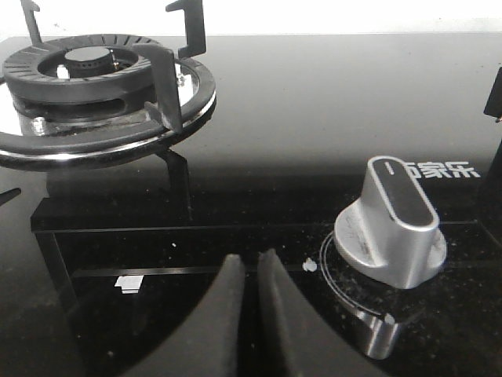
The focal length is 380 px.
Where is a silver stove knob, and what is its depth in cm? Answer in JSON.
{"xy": [389, 239], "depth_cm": 13.3}
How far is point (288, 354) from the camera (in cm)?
6.2
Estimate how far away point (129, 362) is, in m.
0.127
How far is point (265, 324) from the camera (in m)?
0.084
